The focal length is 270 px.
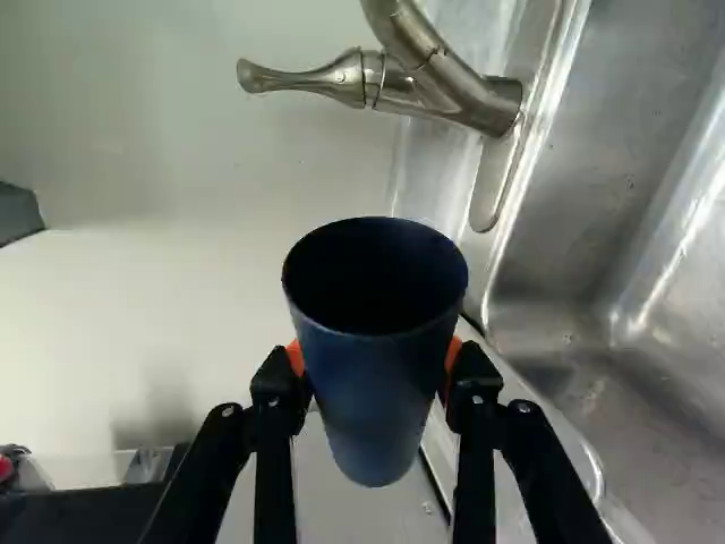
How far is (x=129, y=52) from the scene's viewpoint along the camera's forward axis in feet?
0.885

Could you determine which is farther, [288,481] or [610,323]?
[610,323]

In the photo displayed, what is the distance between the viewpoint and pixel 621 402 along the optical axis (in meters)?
0.280

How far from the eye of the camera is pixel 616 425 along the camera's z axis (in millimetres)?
261

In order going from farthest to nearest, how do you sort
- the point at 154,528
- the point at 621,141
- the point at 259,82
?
the point at 621,141, the point at 259,82, the point at 154,528

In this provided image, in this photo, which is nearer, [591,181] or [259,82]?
[259,82]

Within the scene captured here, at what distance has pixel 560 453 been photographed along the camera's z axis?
9.9 centimetres

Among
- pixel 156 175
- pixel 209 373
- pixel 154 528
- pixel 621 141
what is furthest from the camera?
pixel 209 373

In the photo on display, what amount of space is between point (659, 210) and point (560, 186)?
133 mm

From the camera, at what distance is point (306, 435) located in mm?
426

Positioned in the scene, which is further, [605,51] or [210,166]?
[210,166]

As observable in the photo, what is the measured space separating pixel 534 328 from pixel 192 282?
18.52 inches

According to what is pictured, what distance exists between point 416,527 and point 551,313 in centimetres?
32.2

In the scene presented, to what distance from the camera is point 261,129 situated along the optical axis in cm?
33.0

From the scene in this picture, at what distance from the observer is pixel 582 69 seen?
23.9 centimetres

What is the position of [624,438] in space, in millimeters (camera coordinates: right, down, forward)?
(246, 152, 258)

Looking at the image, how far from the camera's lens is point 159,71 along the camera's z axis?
28.3cm

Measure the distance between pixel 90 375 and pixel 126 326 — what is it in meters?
0.112

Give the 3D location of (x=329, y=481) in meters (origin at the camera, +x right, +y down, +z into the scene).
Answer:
(-0.061, 0.274, 0.371)

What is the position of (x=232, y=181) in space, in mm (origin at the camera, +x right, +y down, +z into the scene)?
(-180, -129, 347)

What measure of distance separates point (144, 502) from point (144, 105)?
18.12 inches

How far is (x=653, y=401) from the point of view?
28.0 cm

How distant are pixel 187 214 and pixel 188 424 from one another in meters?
0.395
